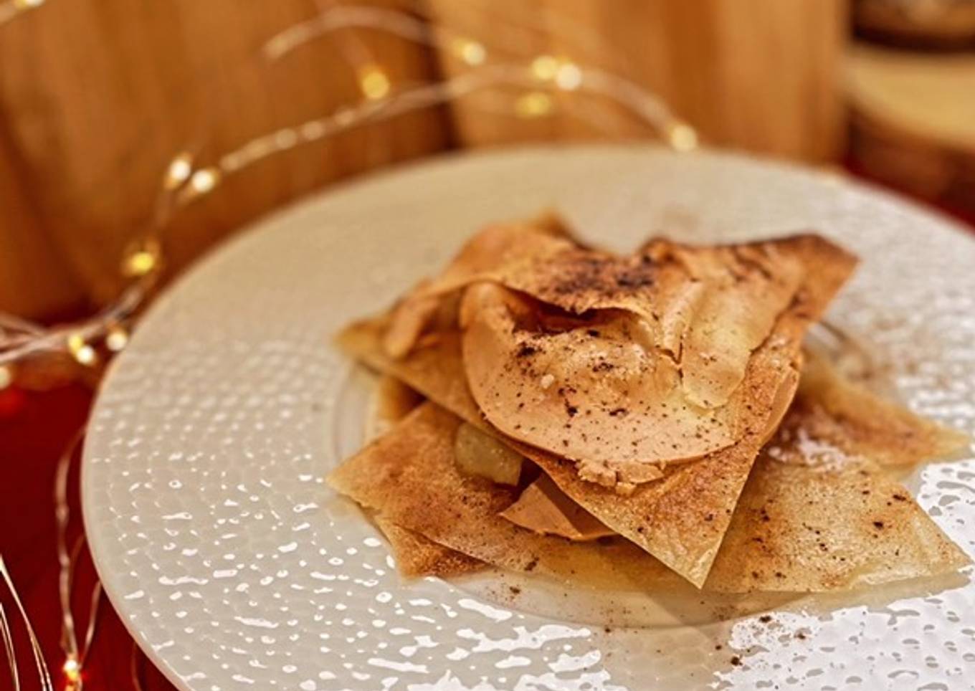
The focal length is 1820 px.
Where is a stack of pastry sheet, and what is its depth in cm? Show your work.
Position in the image: (636, 423)
Edges: (343, 345), (962, 442)
Size in the image = √((962 − 343)² + (442 − 345)²) = 627 px
Physical size ≈ 16.0 cm
Depth = focal length × physical size / size in the image = 1820 × 16.0 / 627 = 46.4 cm
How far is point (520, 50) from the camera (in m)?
0.627
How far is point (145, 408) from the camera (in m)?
0.491
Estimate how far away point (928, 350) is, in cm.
51.8
